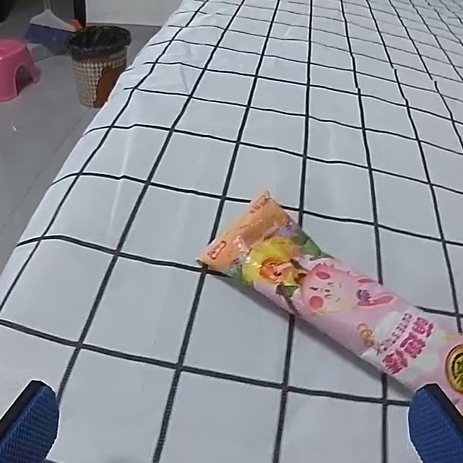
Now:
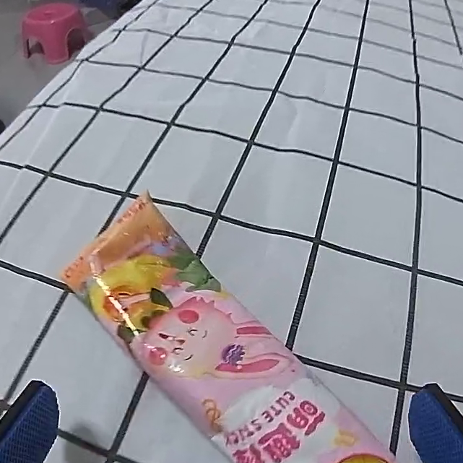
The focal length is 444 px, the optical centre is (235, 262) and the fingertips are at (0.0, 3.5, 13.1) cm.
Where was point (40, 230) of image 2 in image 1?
[159, 228]
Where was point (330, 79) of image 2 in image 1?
[343, 105]
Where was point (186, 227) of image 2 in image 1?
[291, 217]
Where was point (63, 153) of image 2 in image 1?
[154, 166]
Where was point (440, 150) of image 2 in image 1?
[437, 157]
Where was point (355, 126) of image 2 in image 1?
[373, 141]
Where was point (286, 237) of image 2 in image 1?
[354, 223]
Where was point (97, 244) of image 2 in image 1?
[238, 230]
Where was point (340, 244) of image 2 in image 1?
[392, 226]
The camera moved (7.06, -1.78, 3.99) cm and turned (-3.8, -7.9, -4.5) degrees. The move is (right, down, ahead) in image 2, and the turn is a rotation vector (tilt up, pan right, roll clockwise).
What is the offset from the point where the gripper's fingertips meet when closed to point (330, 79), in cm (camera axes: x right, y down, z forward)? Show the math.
In image 1: (343, 105)
Lens distortion: large, but it has little effect on this depth
Without the rotation = (343, 105) rotated by (3.8, 7.9, 4.5) degrees = (429, 75)
Parallax in x = 429 − 330 = 99 px
Pixels from centre = 429 − 235 = 194 px
Depth = (focal length × move right − pixels from centre × move ahead) / parallax = (444 × 7.06 − 194 × 3.99) / 99 = (3134.64 − 774.06) / 99 = 2360.58 / 99 = 23.8 cm
Right of the camera ≈ 5.5 cm
Down from the camera ≈ -10.6 cm
Offset = (right, down, depth) − fingertips = (5.5, -10.6, 23.8) − (0.0, 3.5, 13.1) = (5.5, -14.1, 10.7) cm
Between the fingers? no
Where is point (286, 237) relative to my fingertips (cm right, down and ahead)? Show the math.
In image 1: (354, 223)
Lens distortion: small
Without the rotation = (354, 223) rotated by (3.8, 7.9, 4.5) degrees = (428, 203)
Parallax in x = 428 − 286 = 142 px
Pixels from centre = 428 − 235 = 193 px
Depth = (focal length × move right − pixels from centre × move ahead) / parallax = (444 × 7.06 − 193 × 3.99) / 142 = (3134.64 − 770.07) / 142 = 2364.57 / 142 = 16.7 cm
Right of the camera = (x − centre x) × depth / focal length = (286 − 235) × 16.7 / 444 = 1.9 cm
Down from the camera = (y − centre y) × depth / focal length = (237 − 262) × 16.7 / 444 = -0.9 cm
Offset = (right, down, depth) − fingertips = (1.9, -0.9, 16.7) − (0.0, 3.5, 13.1) = (1.9, -4.4, 3.6) cm
Between the fingers? no
